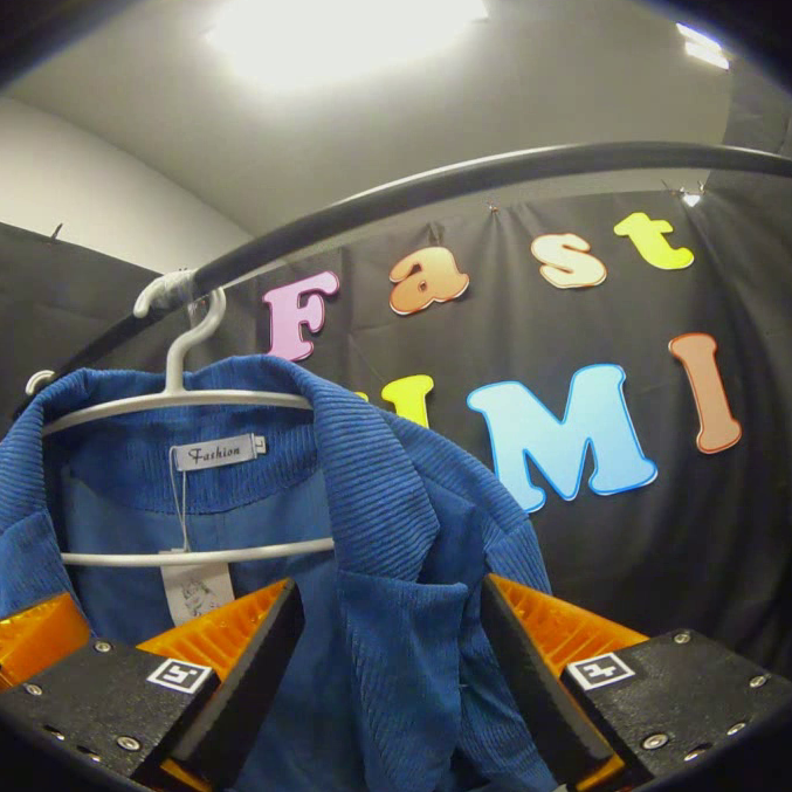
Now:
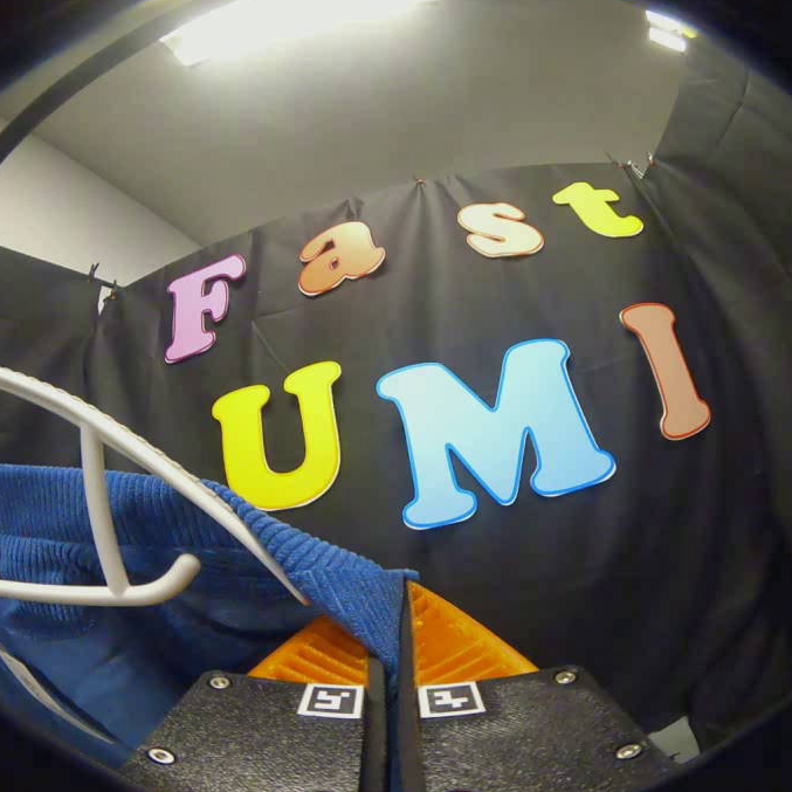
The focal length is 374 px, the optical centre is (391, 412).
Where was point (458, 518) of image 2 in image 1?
[529, 510]
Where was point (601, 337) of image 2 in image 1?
[653, 363]
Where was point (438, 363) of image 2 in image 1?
[517, 381]
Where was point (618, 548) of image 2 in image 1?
[655, 541]
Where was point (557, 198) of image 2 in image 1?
[618, 229]
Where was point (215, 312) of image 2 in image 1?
[312, 324]
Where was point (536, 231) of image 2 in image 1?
[600, 262]
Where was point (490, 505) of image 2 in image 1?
[556, 500]
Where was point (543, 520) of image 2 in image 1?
[597, 514]
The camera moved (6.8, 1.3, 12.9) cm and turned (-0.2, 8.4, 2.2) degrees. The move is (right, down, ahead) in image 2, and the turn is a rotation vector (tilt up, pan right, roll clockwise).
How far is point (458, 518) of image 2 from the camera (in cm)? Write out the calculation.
Match in image 1: (529, 510)
Lens distortion: too large to triangulate
Depth by eye ≈ 54.5 cm
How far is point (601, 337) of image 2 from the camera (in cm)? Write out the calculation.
Match in image 1: (653, 363)
Lens distortion: too large to triangulate
Depth by eye ≈ 59.2 cm
